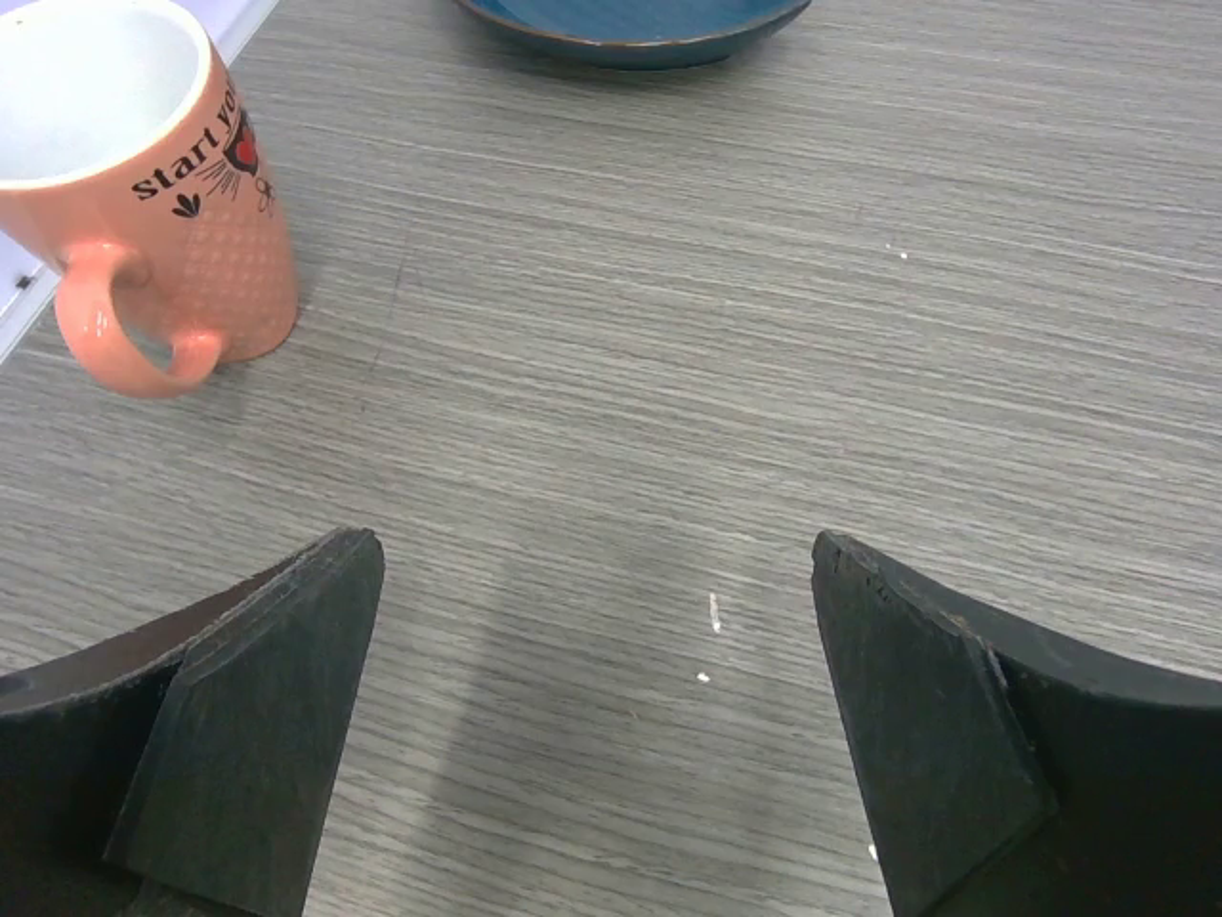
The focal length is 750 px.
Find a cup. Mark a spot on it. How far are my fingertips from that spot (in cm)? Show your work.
Where the fingertips would meet: pixel (595, 554), depth ≈ 14.9 cm
Cup: pixel (138, 190), depth ≈ 17.0 cm
Forward = object depth − fingertip depth = 17.0 − 14.9 = 2.1 cm
Right of the fingertips ≈ -10.6 cm
Down from the fingertips ≈ -8.1 cm
Total distance = √(forward² + right² + down²) = √(2.1² + (-10.6)² + (-8.1)²) = 13.5 cm
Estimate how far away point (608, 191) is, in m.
0.275
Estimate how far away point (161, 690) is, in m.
0.077
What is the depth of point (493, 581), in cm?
20.6
